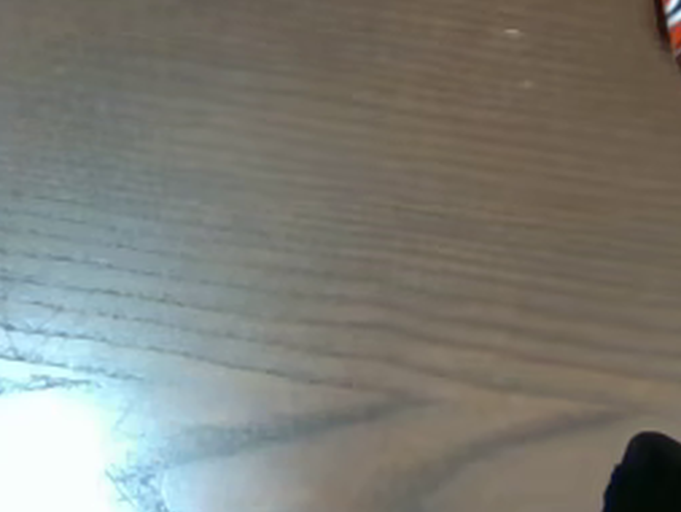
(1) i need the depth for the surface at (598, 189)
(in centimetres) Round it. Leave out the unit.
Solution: 31
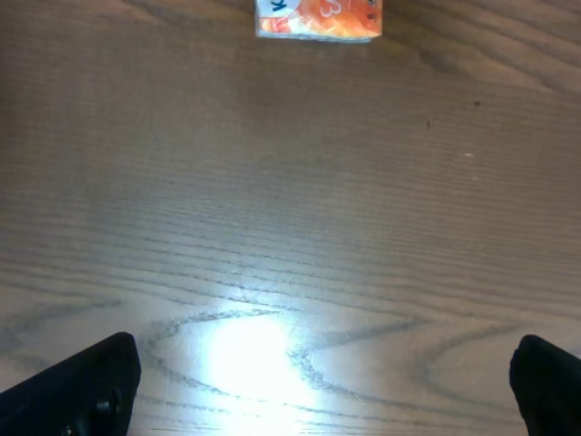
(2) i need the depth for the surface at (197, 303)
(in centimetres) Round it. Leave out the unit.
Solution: 28
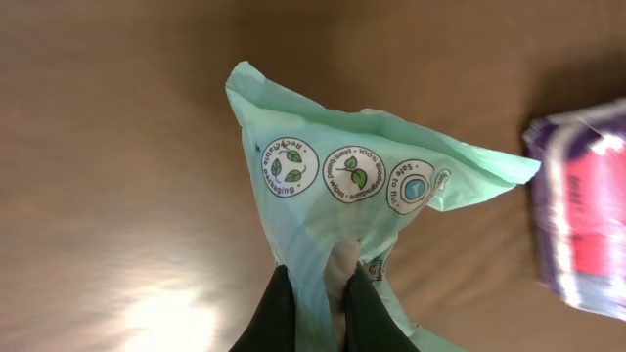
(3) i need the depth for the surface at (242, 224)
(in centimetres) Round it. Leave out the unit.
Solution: 17
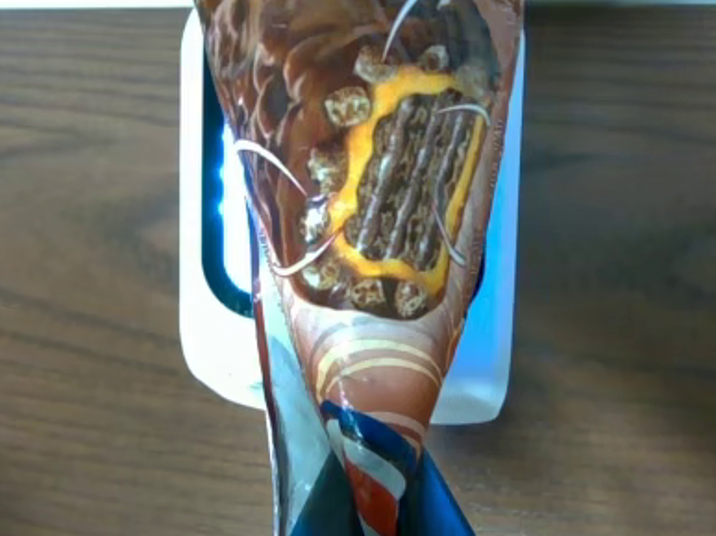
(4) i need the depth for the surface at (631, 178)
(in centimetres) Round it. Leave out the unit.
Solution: 22
